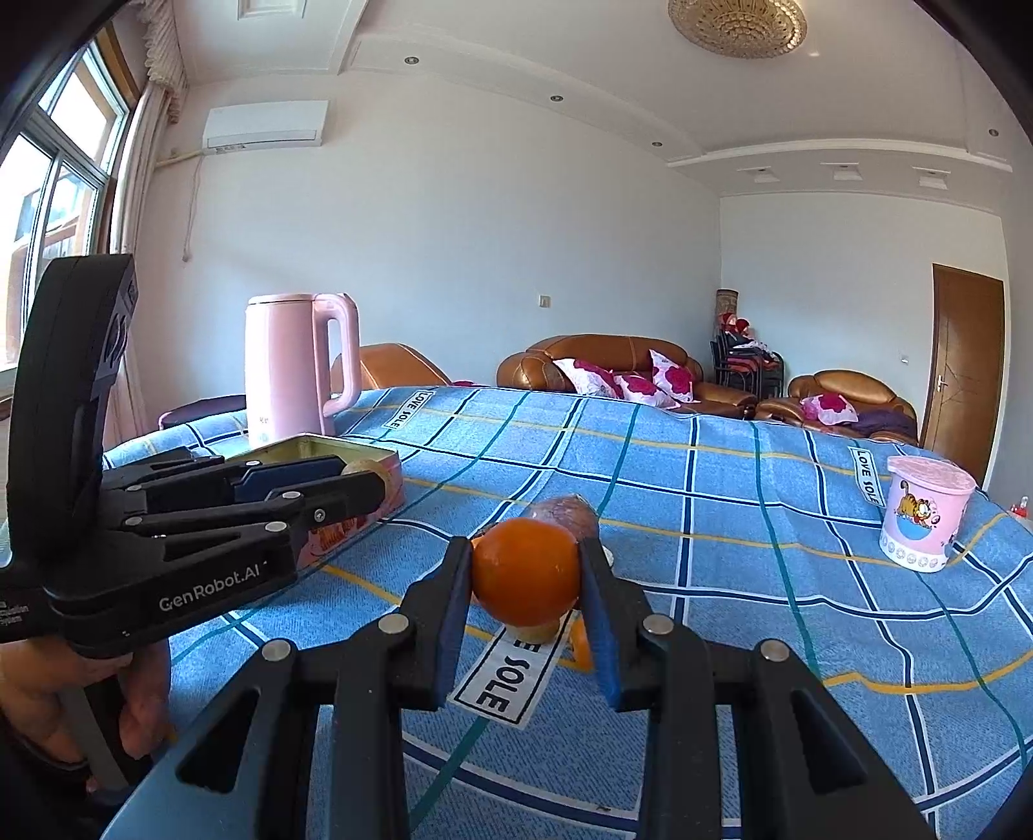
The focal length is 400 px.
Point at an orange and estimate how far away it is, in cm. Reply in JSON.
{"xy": [525, 561], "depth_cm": 10.2}
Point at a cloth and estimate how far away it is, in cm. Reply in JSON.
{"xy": [694, 497], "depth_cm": 35.8}
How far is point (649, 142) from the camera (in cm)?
280.8
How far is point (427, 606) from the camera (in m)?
0.080
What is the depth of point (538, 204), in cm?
263.7
